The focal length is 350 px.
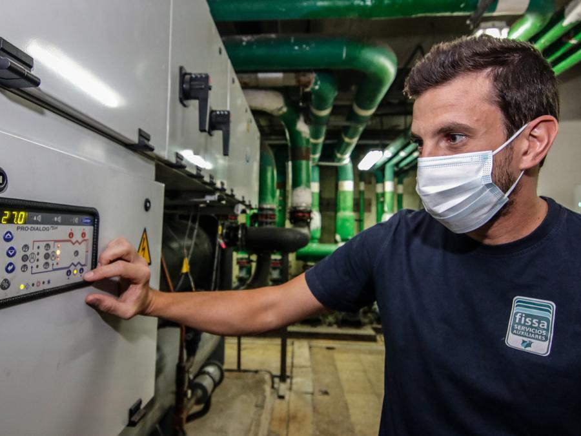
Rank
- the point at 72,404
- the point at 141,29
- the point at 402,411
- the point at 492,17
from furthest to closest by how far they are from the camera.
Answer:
the point at 492,17 > the point at 402,411 > the point at 141,29 > the point at 72,404

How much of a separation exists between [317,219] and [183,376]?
3301mm

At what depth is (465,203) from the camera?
0.73m

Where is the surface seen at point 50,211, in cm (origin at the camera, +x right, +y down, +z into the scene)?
(-31, -1, 43)

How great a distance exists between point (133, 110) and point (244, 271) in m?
3.90

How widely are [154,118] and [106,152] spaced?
0.54ft

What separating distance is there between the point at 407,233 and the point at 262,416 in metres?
1.15

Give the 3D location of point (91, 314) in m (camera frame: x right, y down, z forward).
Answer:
(-0.32, 0.15, 0.54)

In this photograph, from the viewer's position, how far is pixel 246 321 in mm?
869

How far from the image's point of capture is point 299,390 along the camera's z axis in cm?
261

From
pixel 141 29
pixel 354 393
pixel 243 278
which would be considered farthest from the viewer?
pixel 243 278

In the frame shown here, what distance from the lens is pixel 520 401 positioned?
638mm

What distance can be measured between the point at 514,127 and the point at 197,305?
77cm

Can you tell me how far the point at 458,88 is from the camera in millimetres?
719

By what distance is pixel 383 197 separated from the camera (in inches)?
213

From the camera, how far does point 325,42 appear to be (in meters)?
1.90

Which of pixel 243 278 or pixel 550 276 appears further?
pixel 243 278

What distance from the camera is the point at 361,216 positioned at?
590cm

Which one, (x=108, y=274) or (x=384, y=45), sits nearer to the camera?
(x=108, y=274)

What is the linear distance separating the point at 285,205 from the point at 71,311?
4.46m

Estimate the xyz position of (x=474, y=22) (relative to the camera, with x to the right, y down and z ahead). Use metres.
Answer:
(0.83, -0.88, 1.62)

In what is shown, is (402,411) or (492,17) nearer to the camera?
(402,411)

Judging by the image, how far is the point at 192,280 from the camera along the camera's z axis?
4.69 feet
